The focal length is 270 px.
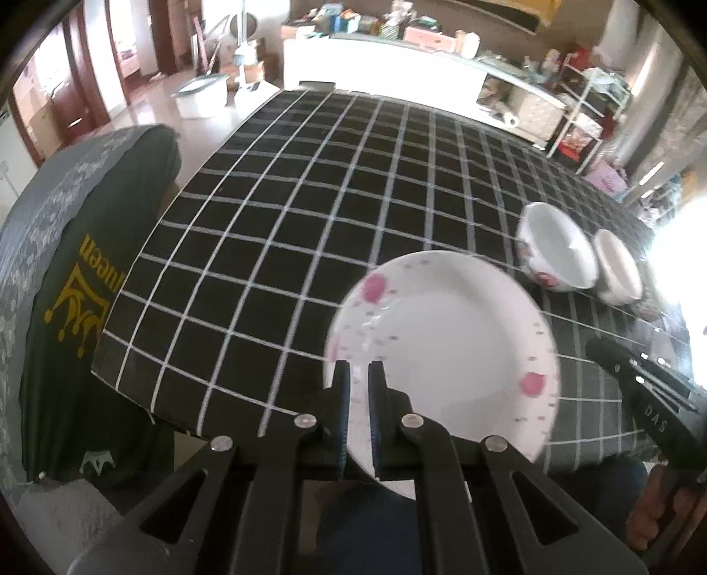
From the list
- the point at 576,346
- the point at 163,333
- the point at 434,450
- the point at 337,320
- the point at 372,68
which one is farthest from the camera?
the point at 372,68

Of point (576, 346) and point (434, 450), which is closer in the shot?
point (434, 450)

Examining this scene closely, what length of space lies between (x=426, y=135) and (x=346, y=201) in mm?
212

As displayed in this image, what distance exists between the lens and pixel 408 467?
6.3 cm

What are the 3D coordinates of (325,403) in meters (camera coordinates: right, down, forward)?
(-0.010, 0.036, 0.085)

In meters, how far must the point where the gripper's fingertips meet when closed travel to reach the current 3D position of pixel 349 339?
0.038

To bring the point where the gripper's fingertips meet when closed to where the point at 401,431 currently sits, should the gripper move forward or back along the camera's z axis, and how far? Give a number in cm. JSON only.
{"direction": "back", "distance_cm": 5.8}

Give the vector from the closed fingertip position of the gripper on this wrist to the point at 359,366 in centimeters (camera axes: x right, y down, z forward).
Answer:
(0.2, 1.0, 3.6)

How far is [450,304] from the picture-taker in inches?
7.70

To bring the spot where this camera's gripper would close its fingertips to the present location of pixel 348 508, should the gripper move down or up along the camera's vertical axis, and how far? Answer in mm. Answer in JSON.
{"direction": "down", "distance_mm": 114}

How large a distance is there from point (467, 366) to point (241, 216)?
0.247 metres

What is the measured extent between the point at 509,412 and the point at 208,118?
5.326ft

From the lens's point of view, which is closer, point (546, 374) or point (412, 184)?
point (546, 374)

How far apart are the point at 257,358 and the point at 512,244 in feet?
0.947

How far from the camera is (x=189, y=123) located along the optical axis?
3.391 feet

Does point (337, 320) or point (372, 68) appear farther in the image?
point (372, 68)

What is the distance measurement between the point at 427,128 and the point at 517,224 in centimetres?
21.4

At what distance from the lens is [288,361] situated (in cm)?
19.3

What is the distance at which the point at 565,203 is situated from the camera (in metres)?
0.342

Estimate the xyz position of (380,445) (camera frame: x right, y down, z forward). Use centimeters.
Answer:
(0.7, 4.2, 6.9)

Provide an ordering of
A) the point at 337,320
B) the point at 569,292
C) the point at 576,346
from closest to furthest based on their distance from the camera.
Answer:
1. the point at 337,320
2. the point at 576,346
3. the point at 569,292

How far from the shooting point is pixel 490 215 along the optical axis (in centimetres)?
29.0

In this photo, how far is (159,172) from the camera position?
1.322ft

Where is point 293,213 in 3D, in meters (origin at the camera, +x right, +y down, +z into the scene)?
(-0.063, -0.082, 0.256)

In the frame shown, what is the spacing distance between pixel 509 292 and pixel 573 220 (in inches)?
11.62

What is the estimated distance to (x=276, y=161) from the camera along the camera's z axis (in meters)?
0.293

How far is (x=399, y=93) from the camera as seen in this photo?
1.200 metres
